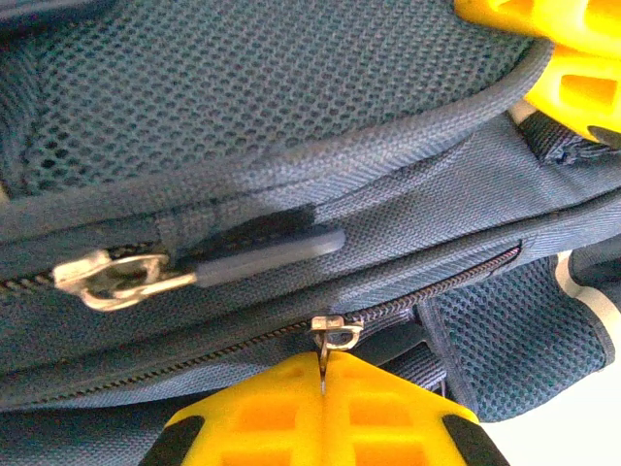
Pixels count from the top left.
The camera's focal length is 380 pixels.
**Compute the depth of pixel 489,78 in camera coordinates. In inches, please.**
Looking through the camera, pixel 489,78 is about 3.0 in away.

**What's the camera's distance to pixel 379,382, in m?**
The depth of pixel 379,382 is 0.074 m.

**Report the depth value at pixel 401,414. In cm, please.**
Seen from the camera, pixel 401,414 lies at a depth of 6.7 cm.

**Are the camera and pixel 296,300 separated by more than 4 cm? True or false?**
True.

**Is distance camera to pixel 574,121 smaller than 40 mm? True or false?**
False.

